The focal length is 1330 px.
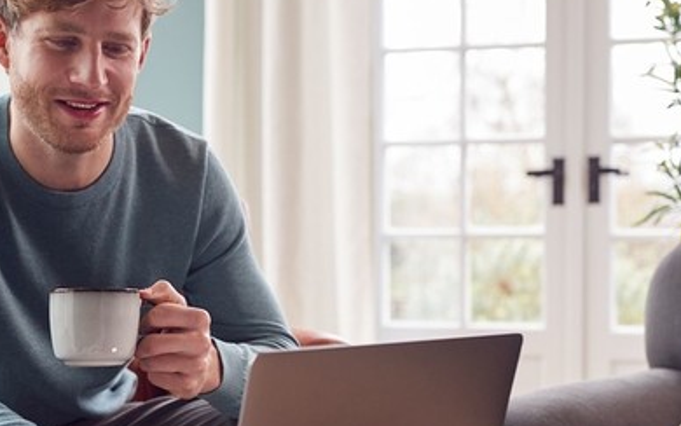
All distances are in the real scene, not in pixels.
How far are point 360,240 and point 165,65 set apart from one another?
102 cm

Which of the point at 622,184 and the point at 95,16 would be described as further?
the point at 622,184

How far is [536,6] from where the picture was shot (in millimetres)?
4330

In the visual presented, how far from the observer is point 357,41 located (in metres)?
4.34

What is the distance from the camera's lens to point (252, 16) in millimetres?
4517

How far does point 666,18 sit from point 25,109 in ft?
6.87

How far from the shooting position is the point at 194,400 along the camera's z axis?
6.85 ft

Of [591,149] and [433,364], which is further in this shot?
[591,149]

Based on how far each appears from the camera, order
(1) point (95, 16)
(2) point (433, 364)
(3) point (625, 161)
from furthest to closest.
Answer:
(3) point (625, 161) > (1) point (95, 16) > (2) point (433, 364)

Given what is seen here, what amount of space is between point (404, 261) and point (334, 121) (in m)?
0.54

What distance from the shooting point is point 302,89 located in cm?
437

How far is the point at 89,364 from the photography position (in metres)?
1.45

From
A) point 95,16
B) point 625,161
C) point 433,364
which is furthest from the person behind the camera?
point 625,161

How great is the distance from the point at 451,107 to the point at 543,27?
404 mm

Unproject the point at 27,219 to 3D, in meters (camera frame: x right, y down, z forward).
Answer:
(-0.45, 0.01, 1.94)

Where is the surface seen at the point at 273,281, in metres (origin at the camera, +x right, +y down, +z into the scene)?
(-0.22, 0.22, 4.32)

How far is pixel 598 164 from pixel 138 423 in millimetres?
2514

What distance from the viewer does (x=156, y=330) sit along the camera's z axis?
63.7 inches

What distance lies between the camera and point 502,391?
4.51ft

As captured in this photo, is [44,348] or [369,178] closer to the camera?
[44,348]

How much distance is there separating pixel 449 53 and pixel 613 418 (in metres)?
2.39

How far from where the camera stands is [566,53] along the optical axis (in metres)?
4.27

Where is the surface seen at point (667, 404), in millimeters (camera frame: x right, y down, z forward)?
(586, 342, 2371)
